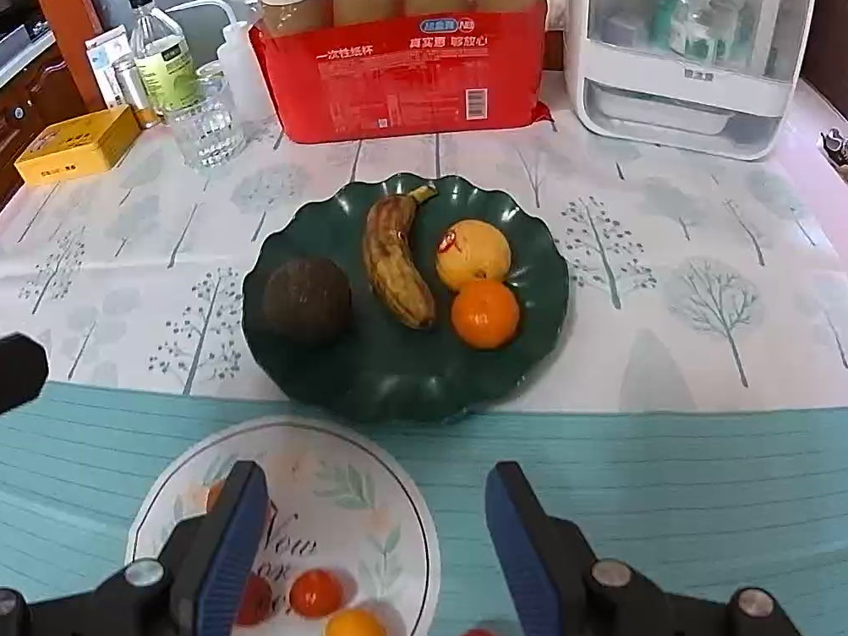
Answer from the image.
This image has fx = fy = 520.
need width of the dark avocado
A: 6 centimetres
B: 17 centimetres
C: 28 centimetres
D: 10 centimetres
A
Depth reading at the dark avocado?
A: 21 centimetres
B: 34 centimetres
B
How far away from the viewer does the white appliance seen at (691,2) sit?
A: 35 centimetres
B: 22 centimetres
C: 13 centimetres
A
